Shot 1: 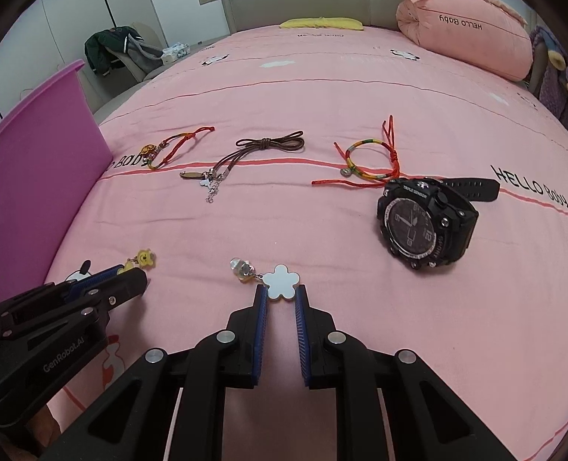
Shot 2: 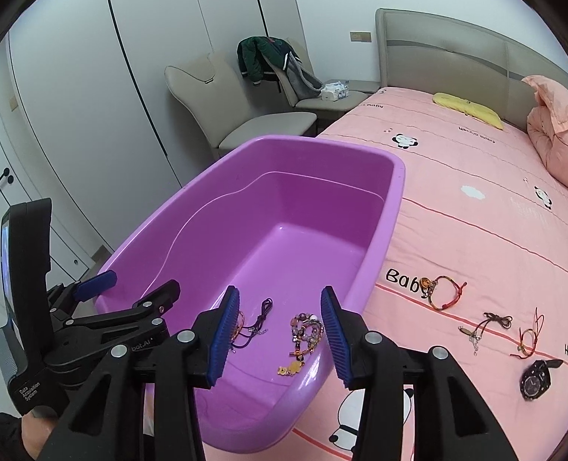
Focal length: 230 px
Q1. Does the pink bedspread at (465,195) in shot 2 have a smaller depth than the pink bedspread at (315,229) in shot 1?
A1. No.

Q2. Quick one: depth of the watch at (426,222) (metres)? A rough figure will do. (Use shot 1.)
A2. 0.11

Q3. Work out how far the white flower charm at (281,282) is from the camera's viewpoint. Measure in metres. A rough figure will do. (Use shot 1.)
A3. 0.13

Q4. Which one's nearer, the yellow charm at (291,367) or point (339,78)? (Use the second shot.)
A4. yellow charm at (291,367)

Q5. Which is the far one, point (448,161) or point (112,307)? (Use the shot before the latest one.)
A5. point (448,161)

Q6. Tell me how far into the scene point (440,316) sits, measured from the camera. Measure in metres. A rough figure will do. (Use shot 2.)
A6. 0.27

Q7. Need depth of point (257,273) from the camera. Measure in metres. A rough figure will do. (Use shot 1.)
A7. 0.14

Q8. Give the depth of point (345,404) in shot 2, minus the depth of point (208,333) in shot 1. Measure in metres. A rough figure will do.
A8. 0.10

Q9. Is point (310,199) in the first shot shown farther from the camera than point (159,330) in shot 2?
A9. Yes.

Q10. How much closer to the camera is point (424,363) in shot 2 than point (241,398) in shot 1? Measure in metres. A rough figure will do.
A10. 0.03

